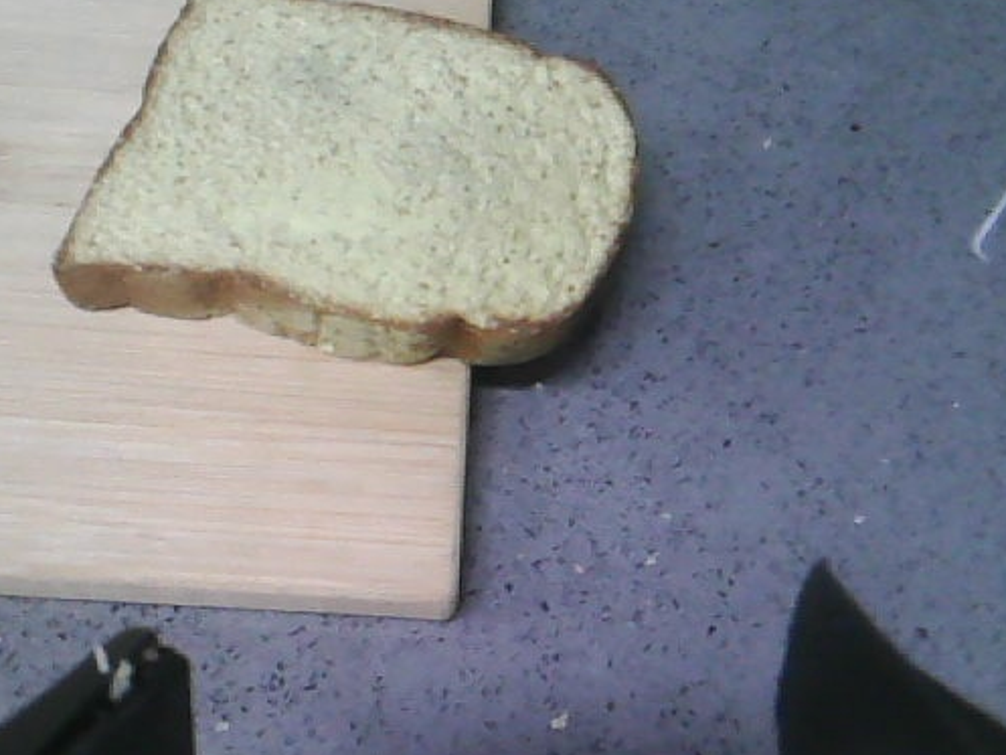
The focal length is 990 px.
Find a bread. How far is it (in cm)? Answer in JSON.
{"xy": [355, 171], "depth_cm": 27.4}
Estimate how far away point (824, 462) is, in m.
0.273
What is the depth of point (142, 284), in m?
0.259
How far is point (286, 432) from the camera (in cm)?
25.5
